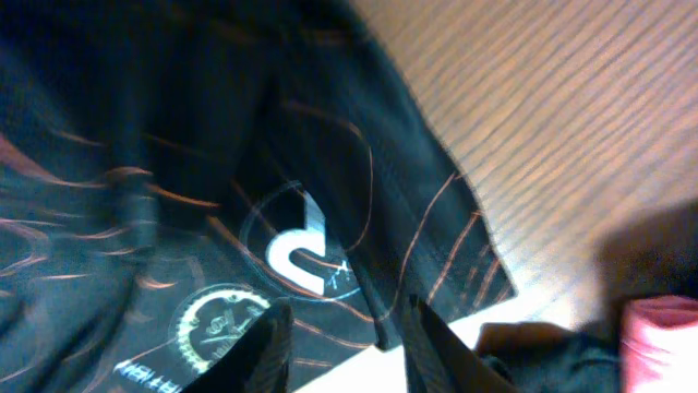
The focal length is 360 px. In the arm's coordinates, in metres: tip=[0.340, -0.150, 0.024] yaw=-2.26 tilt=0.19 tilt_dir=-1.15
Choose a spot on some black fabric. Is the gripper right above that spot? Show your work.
Black fabric: at (214, 131)
Going straight down, the gripper lands at: (338, 270)
Gap right in the picture ≈ -0.039 m
Gap up in the picture ≈ 0.048 m
Picture right, in the arm's axes = (cos(yaw), sin(yaw)) = (cos(-2.26), sin(-2.26)) = (-0.636, -0.772)
Picture up, in the arm's axes = (-sin(yaw), cos(yaw)) = (0.772, -0.636)
Move = gap right × picture right + gap up × picture up = -0.039 × (-0.636, -0.772) + 0.048 × (0.772, -0.636) = (0.062, 0.000) m
New position = tip + move = (0.340, -0.150) + (0.062, 0.000) = (0.402, -0.150) m
Distance to move = √(0.062² + 0.000²) = 0.062 m
Lined up (within 0.02 m)? 0.062 ≥ 0.02, so no
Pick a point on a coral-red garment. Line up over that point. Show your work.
Coral-red garment: at (660, 318)
Going straight down, the gripper lands at: (338, 270)
Gap right in the picture ≈ 0.105 m
Gap up in the picture ≈ -0.012 m
Picture right, in the arm's axes = (cos(yaw), sin(yaw)) = (cos(-2.26), sin(-2.26)) = (-0.636, -0.772)
Picture up, in the arm's axes = (-sin(yaw), cos(yaw)) = (0.772, -0.636)
Move = gap right × picture right + gap up × picture up = 0.105 × (-0.636, -0.772) + (-0.012) × (0.772, -0.636) = (-0.076, -0.073) m
New position = tip + move = (0.340, -0.150) + (-0.076, -0.073) = (0.264, -0.223) m
Distance to move = √((-0.076)² + (-0.073)²) = 0.105 m
Lined up already (within 0.02 m)? 0.105 ≥ 0.02, so no
